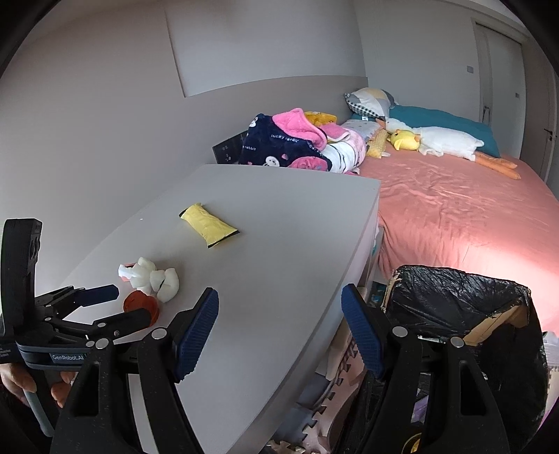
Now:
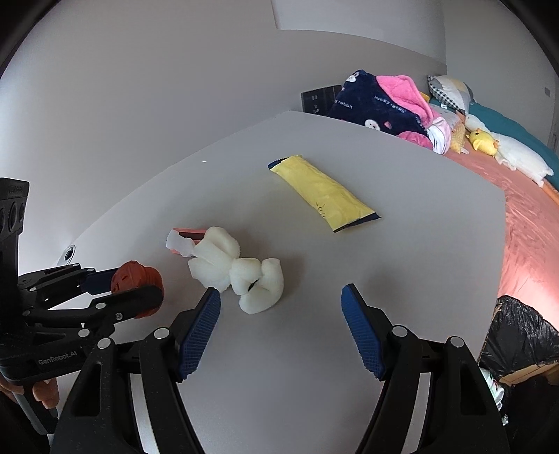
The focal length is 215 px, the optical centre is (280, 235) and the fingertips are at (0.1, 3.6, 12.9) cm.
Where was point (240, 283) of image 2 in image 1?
[155, 284]
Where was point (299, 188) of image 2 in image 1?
[194, 226]
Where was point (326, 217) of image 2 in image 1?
[206, 239]
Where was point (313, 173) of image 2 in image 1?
[201, 214]
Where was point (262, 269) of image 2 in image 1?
[165, 274]
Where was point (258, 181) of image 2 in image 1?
[175, 227]
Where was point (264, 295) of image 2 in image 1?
[168, 289]
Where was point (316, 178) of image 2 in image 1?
[201, 217]
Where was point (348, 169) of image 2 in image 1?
[232, 205]
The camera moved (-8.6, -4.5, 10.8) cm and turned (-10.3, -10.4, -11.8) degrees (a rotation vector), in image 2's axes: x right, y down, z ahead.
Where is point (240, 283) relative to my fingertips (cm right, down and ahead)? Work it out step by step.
In image 1: (155, 284)
Lens distortion: large, but it mostly cancels out here
Corrected for the turn = (155, 284) rotated by (10.3, 10.4, 11.8) degrees = (201, 222)
Shift in y = 222 - 283 = -61 px
Pixels from centre = 222 - 235 = -13 px
Depth = (focal length · move down - pixels from centre · move ahead) / shift = (215 · (-4.5) - (-13) · 10.8) / (-61) = (-967.5 - (-140.4)) / (-61) = -827.1 / (-61) = 13.6 cm
Right of the camera ≈ -2.6 cm
Down from the camera ≈ 3.2 cm
From the fingertips = (right, down, depth) - fingertips = (-2.6, 3.2, 13.6) - (0.1, 3.6, 12.9) = (-2.7, -0.4, 0.7) cm
Between the fingers? maybe
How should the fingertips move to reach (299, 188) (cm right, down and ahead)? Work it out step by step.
In image 1: (194, 226)
Lens distortion: too large to triangulate
Depth ≈ 22.1 cm
Right of the camera = (x - centre x) · depth / focal length = (299 - 280) · 22.1 / 215 = 2.0 cm
Down from the camera = (y - centre y) · depth / focal length = (188 - 235) · 22.1 / 215 = -4.8 cm
From the fingertips = (right, down, depth) - fingertips = (2.0, -4.8, 22.1) - (0.1, 3.6, 12.9) = (1.9, -8.4, 9.2) cm
Between the fingers? no
